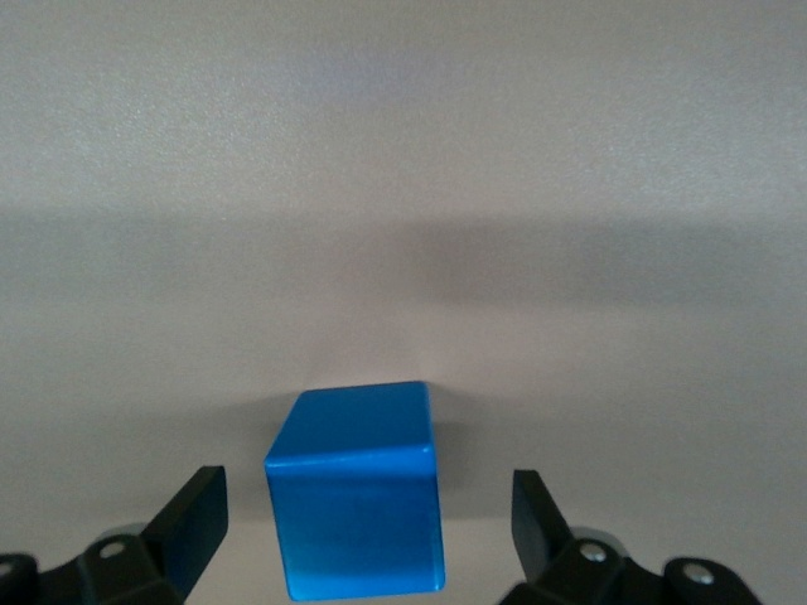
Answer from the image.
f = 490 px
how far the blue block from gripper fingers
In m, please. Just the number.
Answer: 0.032
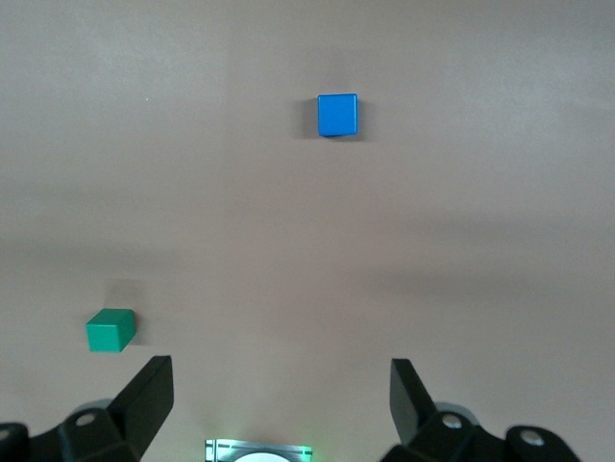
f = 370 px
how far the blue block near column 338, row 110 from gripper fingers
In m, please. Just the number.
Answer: 0.371
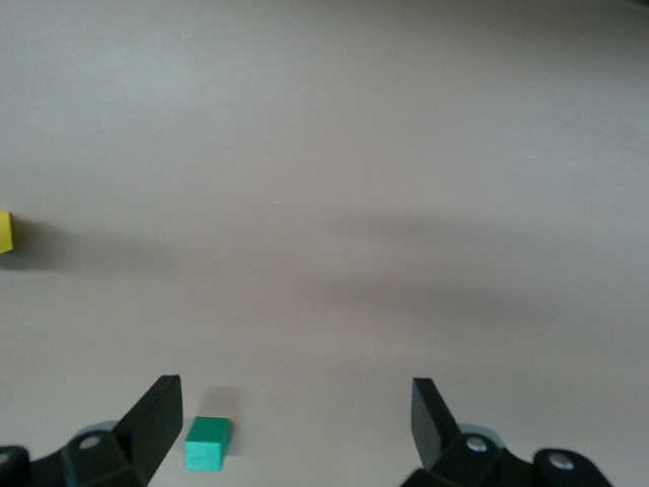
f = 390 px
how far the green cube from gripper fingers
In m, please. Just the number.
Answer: 0.447
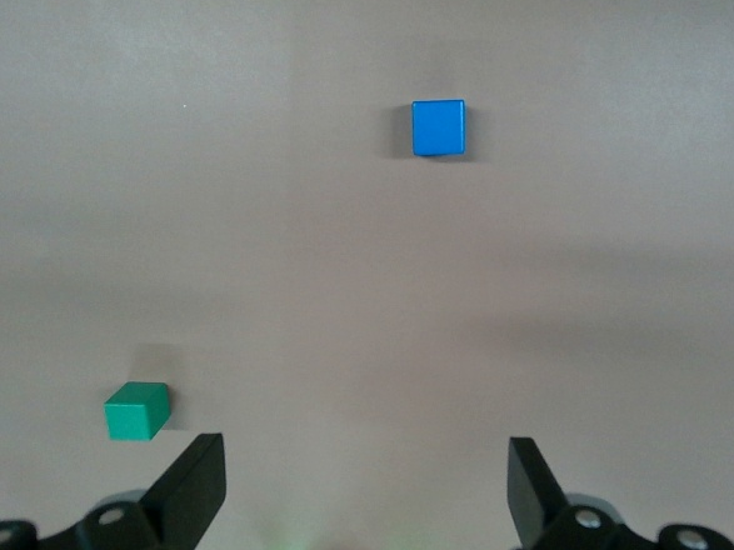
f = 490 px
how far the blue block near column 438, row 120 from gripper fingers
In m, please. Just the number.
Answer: 0.355
